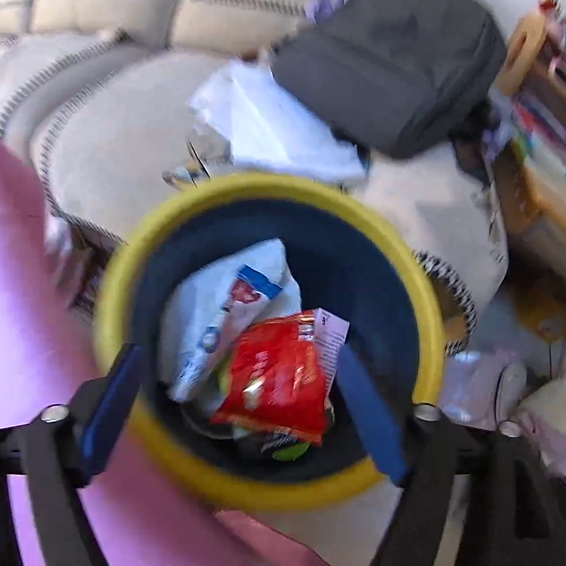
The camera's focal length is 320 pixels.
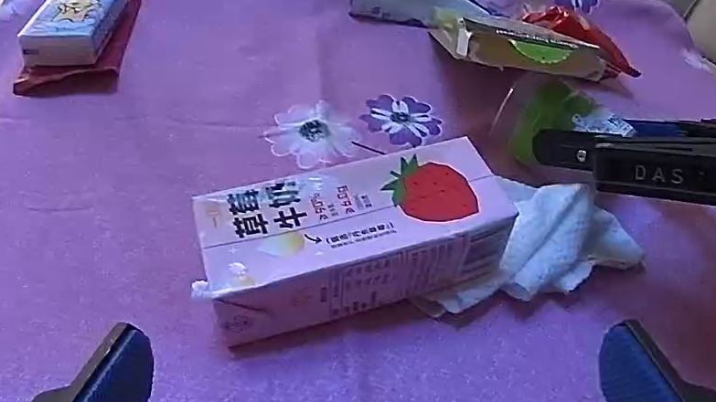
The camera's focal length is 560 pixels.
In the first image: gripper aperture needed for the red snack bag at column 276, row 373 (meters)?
~0.069 meters

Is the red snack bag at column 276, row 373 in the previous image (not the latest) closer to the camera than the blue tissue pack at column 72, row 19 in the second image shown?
yes

